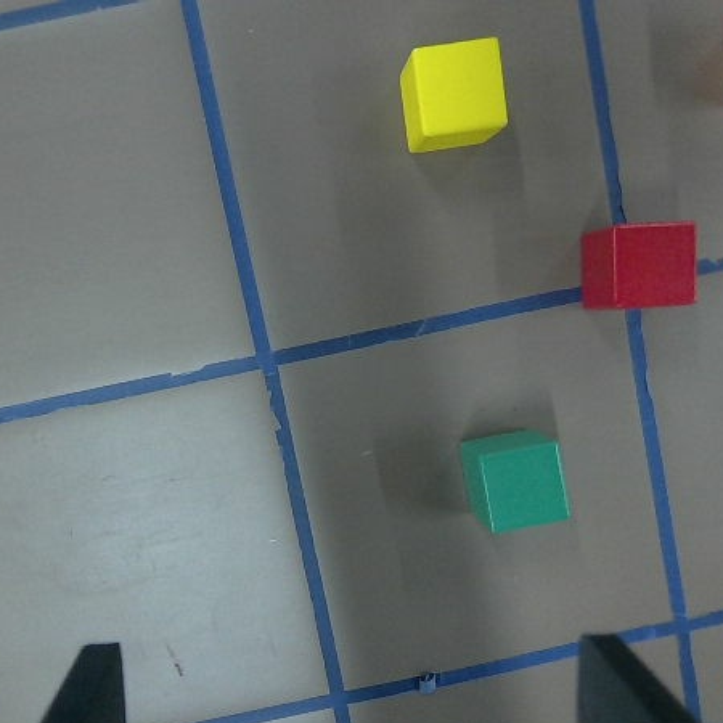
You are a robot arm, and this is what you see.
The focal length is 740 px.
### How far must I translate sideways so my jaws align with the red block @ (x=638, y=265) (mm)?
right: 195 millimetres

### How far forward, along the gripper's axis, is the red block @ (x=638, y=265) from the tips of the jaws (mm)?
290 millimetres

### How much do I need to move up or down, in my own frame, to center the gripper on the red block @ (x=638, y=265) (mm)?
up: 100 millimetres

